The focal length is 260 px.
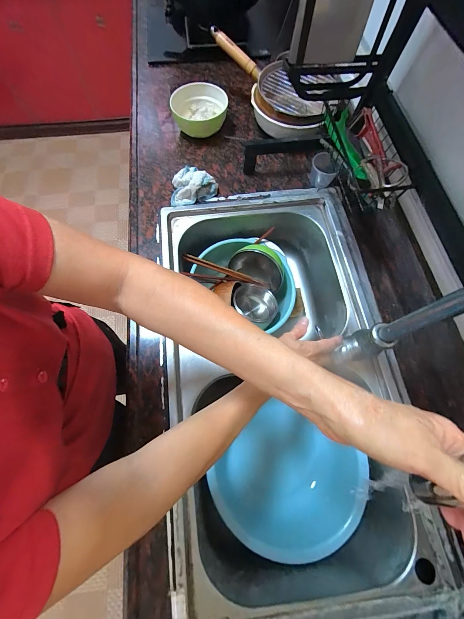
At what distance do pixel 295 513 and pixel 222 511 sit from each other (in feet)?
0.52

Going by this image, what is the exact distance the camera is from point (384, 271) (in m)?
0.65

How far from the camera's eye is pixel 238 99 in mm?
788

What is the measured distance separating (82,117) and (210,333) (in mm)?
2482

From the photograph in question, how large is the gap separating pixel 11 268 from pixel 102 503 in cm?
21.7

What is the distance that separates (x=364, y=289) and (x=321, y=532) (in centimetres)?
48.3

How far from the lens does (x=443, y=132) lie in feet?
1.99

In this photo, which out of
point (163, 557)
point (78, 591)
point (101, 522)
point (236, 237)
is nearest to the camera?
point (101, 522)

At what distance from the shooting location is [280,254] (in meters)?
0.66

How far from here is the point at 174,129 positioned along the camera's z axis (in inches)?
27.02

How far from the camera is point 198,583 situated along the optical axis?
0.43 m

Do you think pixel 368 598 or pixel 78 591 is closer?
pixel 368 598

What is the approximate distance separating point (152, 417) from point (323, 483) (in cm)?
40.5

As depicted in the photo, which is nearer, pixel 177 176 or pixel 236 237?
pixel 177 176

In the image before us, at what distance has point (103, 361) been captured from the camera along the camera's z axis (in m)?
0.42

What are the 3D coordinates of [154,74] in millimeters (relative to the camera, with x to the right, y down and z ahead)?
(-257, -781, 762)

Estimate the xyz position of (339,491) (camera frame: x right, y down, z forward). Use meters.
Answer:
(0.221, 0.371, 0.580)

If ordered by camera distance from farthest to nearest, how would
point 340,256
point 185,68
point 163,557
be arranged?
point 185,68, point 340,256, point 163,557

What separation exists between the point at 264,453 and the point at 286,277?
0.44m

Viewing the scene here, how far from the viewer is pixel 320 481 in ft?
1.98

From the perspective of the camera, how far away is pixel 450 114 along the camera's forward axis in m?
0.57

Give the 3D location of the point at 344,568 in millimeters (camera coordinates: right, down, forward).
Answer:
(194, 447, 500)

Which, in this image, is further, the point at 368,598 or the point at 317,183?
the point at 317,183
